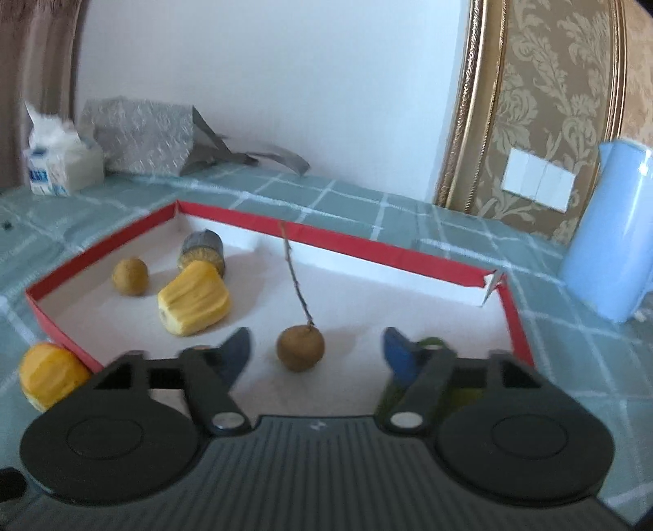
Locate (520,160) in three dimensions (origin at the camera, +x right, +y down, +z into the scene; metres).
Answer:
(0.406, -0.196, 0.484)

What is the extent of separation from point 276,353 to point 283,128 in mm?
624

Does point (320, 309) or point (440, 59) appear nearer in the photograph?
point (320, 309)

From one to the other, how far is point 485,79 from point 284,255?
1.664 feet

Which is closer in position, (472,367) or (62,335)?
(472,367)

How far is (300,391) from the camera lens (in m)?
0.157

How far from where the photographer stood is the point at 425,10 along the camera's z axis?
474 millimetres

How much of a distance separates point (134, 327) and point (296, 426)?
0.550ft

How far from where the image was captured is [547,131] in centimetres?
44.3

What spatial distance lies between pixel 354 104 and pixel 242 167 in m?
0.295

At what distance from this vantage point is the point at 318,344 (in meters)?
0.160

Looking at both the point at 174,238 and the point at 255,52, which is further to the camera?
the point at 255,52

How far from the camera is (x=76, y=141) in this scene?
340 millimetres

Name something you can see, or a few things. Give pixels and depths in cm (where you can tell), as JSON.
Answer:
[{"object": "brown round fruit", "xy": [130, 275], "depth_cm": 18.7}, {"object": "red box", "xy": [407, 255], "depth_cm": 25.0}, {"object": "grey paper bag", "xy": [138, 137], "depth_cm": 42.2}, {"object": "stemmed brown fruit", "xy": [300, 347], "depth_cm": 15.6}, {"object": "tissue box", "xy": [61, 165]}, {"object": "blue kettle", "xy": [611, 233]}]

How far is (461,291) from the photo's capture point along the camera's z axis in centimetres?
24.3

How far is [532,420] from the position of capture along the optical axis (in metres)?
0.047

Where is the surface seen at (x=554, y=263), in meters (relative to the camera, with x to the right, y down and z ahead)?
(0.377, 0.007, 0.375)

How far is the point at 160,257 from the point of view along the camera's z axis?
0.247 metres
